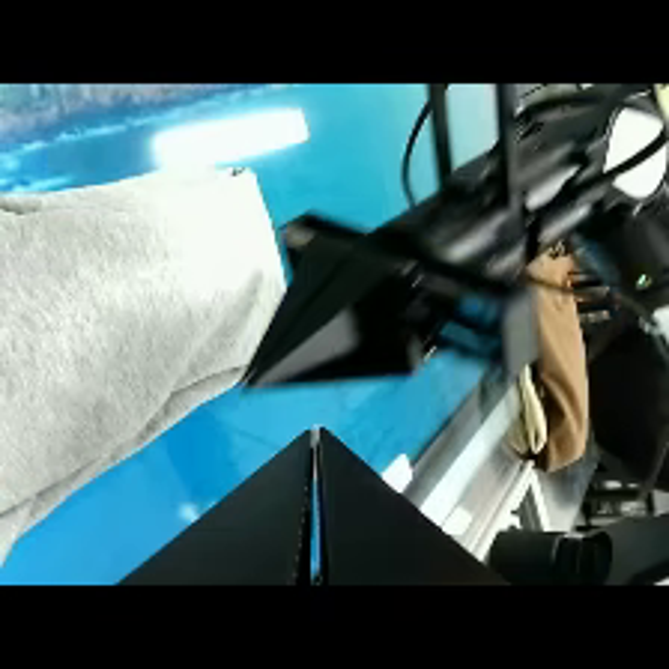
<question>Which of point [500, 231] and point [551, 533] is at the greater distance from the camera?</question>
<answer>point [551, 533]</answer>
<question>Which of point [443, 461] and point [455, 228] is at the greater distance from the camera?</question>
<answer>point [443, 461]</answer>
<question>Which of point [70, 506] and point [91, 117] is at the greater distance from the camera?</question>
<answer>point [91, 117]</answer>
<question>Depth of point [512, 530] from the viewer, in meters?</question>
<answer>0.813 metres</answer>
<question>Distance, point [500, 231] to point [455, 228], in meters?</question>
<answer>0.025 metres</answer>
